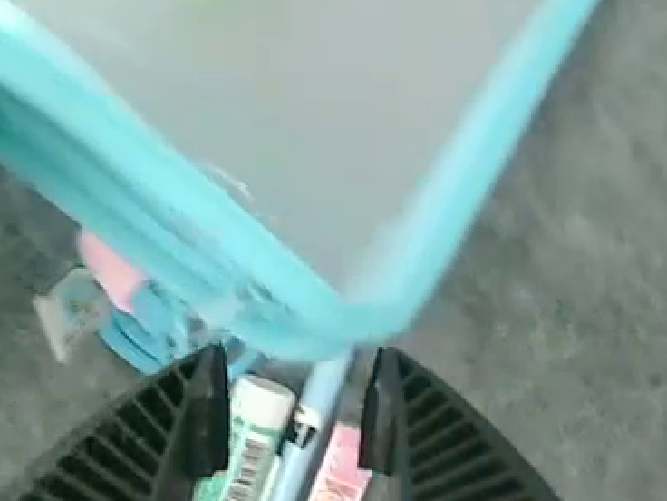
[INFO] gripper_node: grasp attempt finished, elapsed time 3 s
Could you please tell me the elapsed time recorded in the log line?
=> The log line records an elapsed time of 3 s.
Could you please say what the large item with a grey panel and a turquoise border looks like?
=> A case or container
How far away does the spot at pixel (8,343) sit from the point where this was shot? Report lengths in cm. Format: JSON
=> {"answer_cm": 27}
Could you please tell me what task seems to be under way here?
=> Handling a case near stationery items
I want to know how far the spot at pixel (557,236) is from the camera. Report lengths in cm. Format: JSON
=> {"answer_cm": 29}
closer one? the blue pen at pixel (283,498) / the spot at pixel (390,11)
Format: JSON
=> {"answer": "spot at pixel (390,11)"}
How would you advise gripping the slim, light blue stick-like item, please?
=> Gently, across its narrow width
